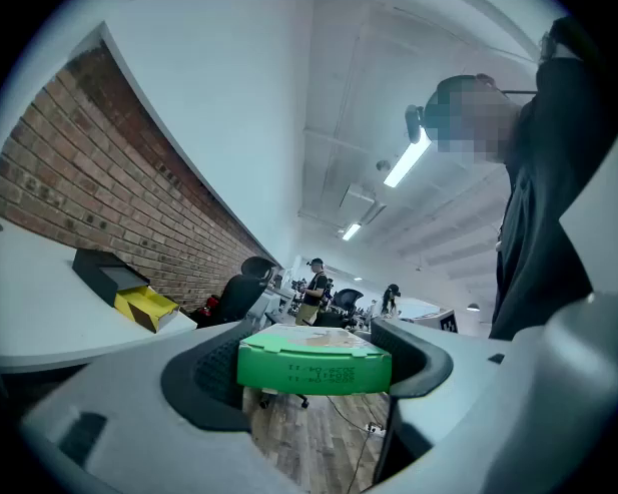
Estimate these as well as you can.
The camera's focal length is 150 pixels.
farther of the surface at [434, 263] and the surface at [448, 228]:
surface at [434, 263]
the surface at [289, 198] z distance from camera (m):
2.9
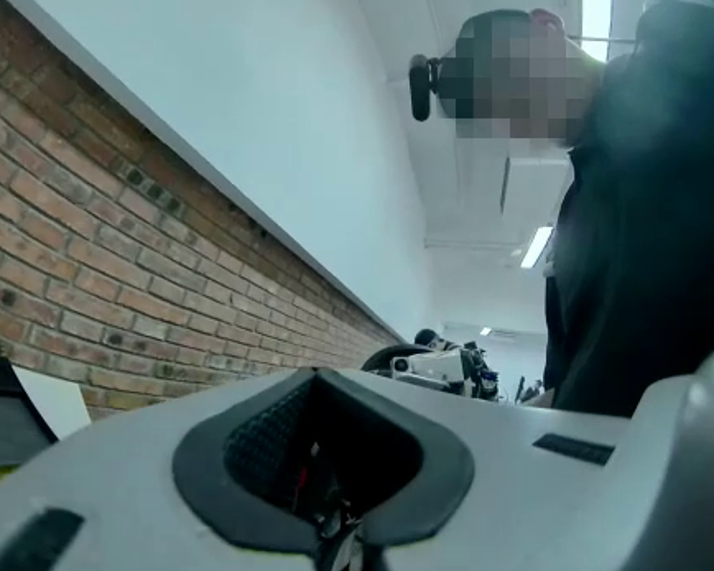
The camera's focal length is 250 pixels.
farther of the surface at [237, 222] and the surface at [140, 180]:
surface at [237, 222]
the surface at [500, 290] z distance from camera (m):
4.3
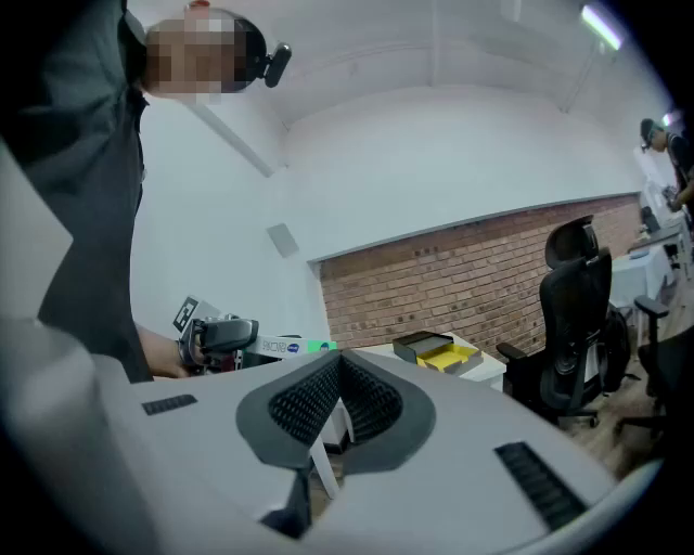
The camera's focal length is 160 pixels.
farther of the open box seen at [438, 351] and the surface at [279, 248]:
surface at [279, 248]
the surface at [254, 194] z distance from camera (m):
0.9
